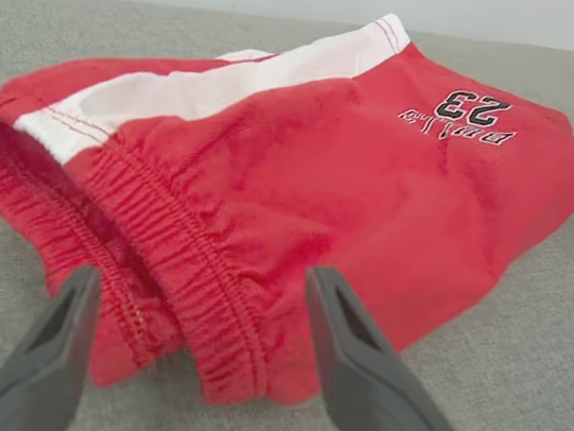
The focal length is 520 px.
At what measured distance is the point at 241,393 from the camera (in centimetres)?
13.6

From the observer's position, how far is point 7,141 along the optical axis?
0.136m

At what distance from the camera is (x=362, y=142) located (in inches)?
8.91

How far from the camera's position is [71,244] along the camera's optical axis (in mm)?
131

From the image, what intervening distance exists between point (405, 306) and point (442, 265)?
2.2 centimetres

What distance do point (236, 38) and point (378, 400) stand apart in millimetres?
277

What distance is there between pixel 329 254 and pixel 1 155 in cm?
10.0

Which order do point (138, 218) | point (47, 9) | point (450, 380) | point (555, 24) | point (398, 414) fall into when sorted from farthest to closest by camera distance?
point (555, 24) → point (47, 9) → point (450, 380) → point (138, 218) → point (398, 414)

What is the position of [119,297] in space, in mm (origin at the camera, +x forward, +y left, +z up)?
(127, 43, -21)

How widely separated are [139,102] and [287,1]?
42.4 cm

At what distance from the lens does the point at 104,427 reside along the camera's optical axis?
133mm

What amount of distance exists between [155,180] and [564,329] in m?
0.193

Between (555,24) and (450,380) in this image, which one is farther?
(555,24)

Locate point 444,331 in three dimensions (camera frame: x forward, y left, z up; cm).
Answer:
(20.8, -5.9, -4.4)

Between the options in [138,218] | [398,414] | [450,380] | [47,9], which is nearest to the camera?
[398,414]

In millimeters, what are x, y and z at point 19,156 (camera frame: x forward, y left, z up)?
(138, 77, 17)

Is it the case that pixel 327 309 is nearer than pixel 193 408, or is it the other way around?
pixel 327 309

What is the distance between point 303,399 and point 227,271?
5.0cm

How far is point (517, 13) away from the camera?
2.270 feet

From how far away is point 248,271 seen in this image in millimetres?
135

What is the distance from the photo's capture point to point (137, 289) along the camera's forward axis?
5.22 inches

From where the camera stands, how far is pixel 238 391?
0.443 feet

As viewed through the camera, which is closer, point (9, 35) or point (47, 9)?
point (9, 35)
